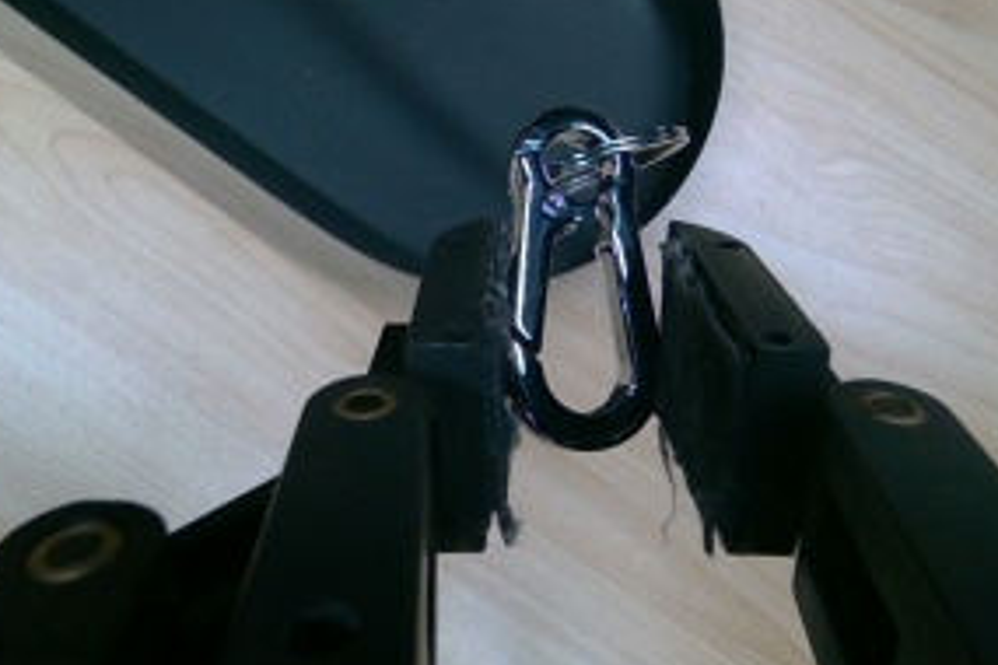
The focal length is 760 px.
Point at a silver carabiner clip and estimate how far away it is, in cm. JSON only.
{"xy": [576, 162], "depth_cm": 9.2}
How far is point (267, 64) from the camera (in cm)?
25.5
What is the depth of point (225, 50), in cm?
25.4
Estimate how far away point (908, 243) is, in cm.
27.9
